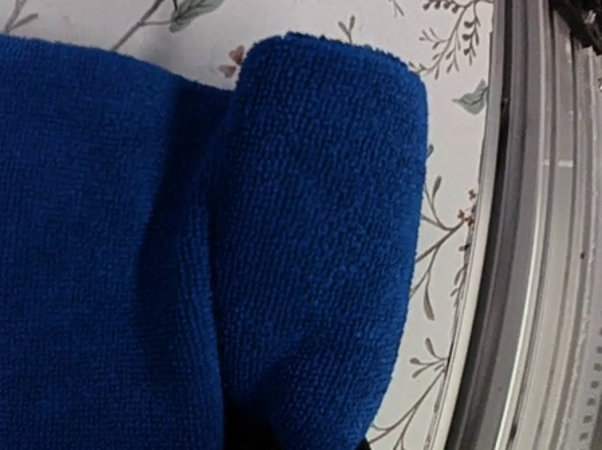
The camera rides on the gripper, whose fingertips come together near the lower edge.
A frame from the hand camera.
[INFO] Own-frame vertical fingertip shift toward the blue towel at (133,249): up
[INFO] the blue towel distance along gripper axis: 0.008 m
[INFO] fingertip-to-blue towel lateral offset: left by 0.033 m
